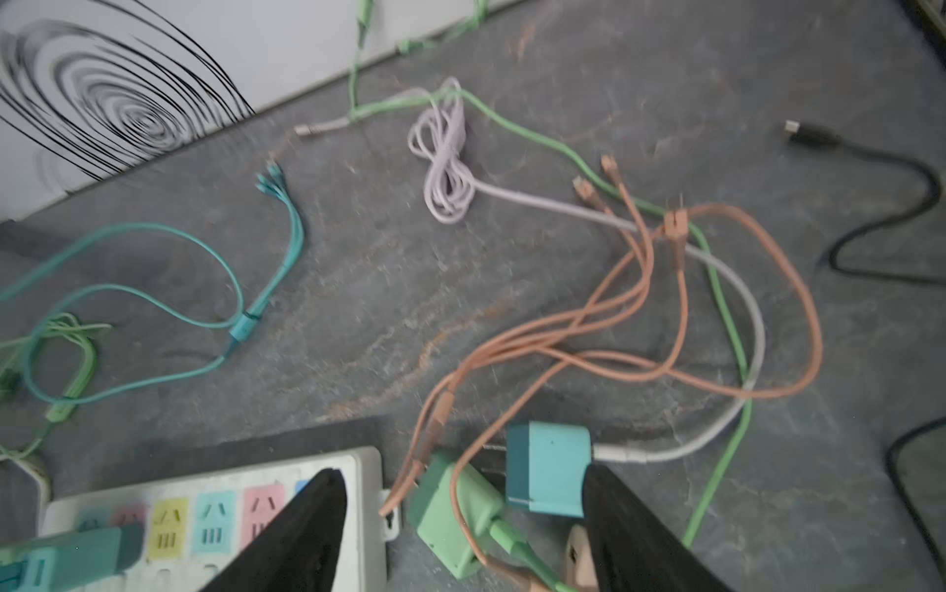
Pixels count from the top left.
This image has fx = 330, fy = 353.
> A box must be placed so both the teal adapter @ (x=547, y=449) and the white power strip are to its right in the image. Which one should it sit just beside, the teal adapter or the white power strip?
The white power strip.
> If the teal adapter drifted to the right in the image, would it gain clearance from the white power strip?
Yes.
